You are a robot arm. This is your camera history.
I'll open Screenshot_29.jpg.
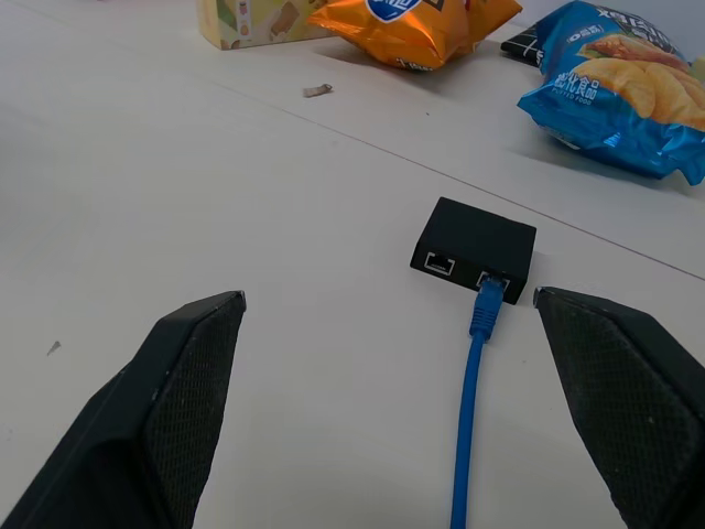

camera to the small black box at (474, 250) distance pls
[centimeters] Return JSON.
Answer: {"estimate_cm": 21.8}
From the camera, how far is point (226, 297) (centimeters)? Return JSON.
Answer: {"estimate_cm": 9.4}
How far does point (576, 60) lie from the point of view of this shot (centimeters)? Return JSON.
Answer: {"estimate_cm": 30.8}
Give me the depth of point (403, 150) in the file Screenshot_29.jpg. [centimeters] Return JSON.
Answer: {"estimate_cm": 31.8}
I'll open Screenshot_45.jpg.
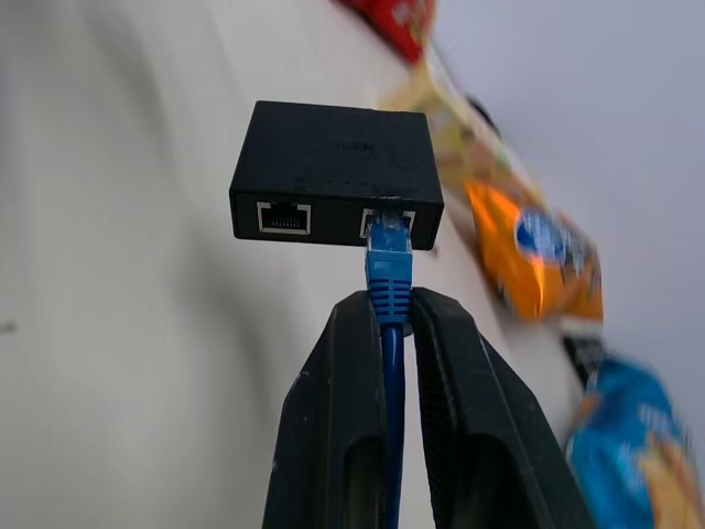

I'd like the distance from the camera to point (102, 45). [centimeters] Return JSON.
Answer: {"estimate_cm": 20.4}
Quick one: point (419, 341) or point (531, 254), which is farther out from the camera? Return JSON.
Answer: {"estimate": "point (531, 254)"}
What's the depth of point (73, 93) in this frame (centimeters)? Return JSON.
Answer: {"estimate_cm": 18.0}
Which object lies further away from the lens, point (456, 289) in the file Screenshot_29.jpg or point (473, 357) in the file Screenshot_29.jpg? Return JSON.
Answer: {"estimate": "point (456, 289) in the file Screenshot_29.jpg"}
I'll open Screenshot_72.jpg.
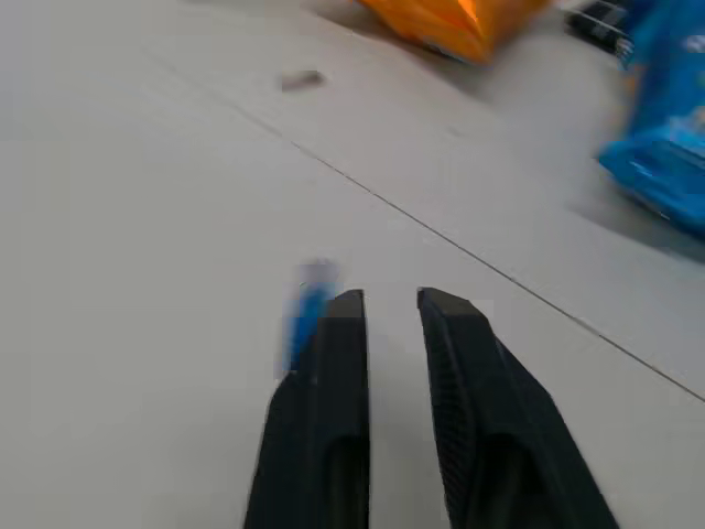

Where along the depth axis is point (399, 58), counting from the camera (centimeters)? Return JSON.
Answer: {"estimate_cm": 31.9}
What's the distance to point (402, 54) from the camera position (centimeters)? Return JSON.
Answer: {"estimate_cm": 32.3}
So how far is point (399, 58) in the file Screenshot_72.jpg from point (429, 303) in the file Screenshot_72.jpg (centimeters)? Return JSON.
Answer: {"estimate_cm": 28.3}
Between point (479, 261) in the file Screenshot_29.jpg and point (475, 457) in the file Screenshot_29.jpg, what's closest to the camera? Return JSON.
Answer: {"estimate": "point (475, 457) in the file Screenshot_29.jpg"}
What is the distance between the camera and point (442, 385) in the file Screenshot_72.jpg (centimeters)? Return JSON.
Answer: {"estimate_cm": 7.4}
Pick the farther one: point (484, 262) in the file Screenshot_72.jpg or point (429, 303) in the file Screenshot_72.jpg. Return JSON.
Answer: {"estimate": "point (484, 262) in the file Screenshot_72.jpg"}
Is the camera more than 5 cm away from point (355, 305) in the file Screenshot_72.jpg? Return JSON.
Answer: {"estimate": true}
